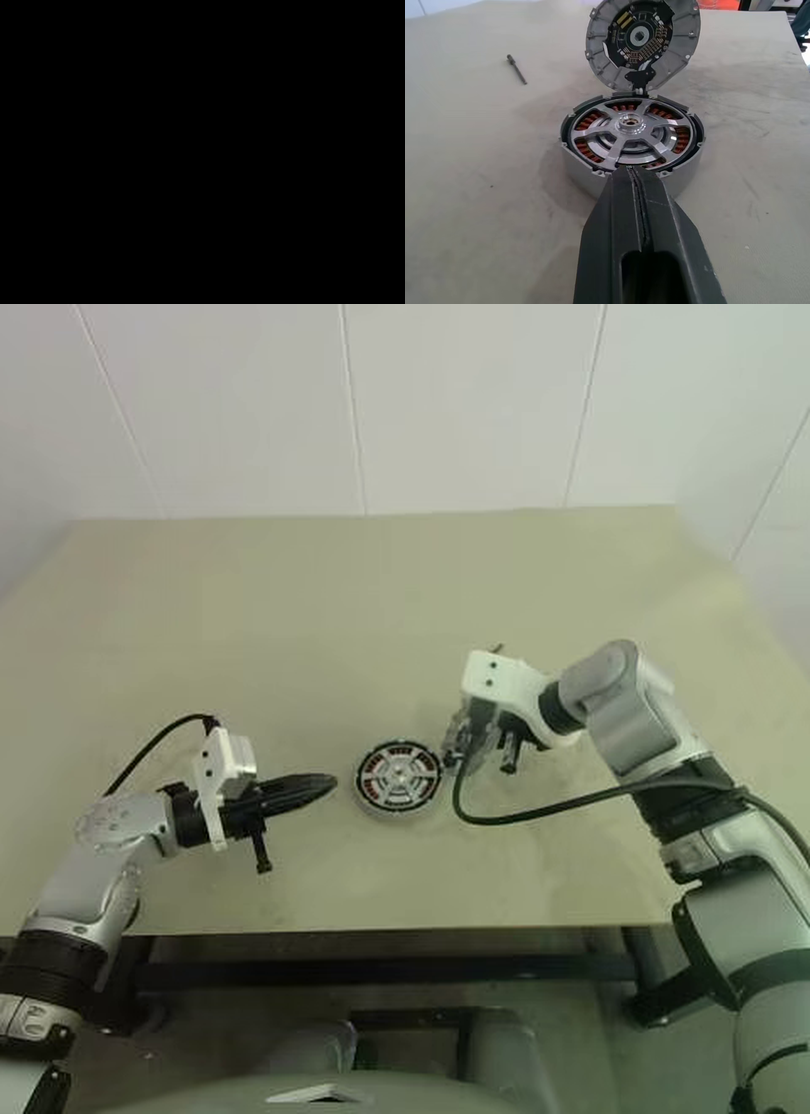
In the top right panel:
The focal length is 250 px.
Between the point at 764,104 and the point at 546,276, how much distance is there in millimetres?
246

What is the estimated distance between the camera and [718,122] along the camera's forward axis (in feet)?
0.716

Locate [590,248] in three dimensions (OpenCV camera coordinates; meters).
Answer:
(-0.004, 0.024, 0.062)

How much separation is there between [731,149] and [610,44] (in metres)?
0.125

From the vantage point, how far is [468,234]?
0.138m

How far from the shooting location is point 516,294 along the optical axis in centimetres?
11.4

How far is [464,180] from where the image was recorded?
17.0 cm

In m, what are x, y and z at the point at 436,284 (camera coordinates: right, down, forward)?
(-0.081, 0.062, 0.118)

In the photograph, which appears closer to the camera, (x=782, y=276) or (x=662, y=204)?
(x=662, y=204)

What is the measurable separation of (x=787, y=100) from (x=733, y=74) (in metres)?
0.073

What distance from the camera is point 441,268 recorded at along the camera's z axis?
124mm

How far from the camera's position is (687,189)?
15.8 centimetres

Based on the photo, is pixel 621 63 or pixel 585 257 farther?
pixel 621 63

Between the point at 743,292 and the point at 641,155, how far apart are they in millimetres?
84

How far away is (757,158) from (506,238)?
0.586ft

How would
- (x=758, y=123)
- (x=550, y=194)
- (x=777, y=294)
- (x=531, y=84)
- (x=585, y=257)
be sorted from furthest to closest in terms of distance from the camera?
(x=531, y=84) → (x=758, y=123) → (x=550, y=194) → (x=777, y=294) → (x=585, y=257)

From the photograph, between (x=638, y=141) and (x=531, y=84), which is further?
(x=531, y=84)

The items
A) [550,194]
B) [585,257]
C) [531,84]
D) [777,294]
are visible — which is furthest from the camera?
[531,84]

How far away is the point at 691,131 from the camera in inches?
6.45

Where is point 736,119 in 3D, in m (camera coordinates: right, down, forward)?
(0.117, -0.031, 0.222)

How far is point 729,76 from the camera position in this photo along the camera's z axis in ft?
0.947

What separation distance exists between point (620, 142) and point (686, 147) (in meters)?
0.041

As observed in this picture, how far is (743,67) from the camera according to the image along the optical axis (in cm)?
30.9
